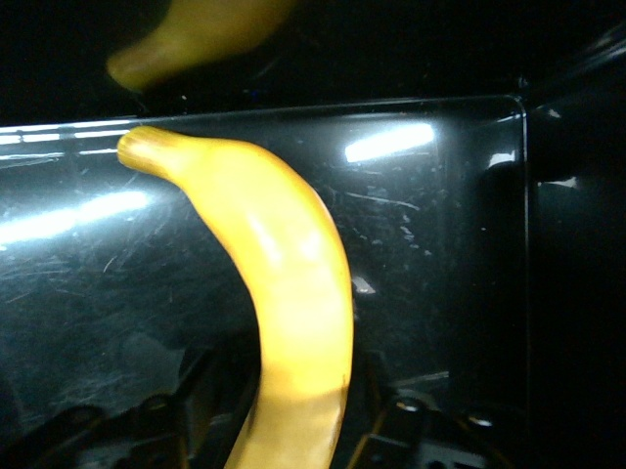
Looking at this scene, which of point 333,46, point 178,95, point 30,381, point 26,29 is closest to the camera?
point 26,29

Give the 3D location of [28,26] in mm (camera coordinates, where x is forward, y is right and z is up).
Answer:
(85, -65, 48)

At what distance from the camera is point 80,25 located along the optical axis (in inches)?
3.38

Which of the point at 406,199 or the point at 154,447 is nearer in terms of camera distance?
the point at 154,447

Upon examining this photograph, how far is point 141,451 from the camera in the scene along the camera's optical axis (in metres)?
0.09

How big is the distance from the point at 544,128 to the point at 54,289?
21.3 cm

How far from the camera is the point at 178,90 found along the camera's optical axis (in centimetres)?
12.9

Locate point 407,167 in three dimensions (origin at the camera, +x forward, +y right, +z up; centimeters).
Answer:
(16.2, 3.9, 3.0)

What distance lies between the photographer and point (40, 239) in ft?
0.49

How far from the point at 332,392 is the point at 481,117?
128 mm

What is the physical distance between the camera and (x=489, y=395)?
0.579 ft

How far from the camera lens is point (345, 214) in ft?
0.53

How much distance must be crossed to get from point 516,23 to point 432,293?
10.6cm

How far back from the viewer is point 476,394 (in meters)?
0.18

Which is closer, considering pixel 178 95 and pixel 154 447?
pixel 154 447

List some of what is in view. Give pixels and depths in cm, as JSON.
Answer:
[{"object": "banana", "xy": [285, 304], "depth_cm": 12.3}]

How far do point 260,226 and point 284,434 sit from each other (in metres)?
0.07

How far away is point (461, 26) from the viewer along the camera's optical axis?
0.10 metres
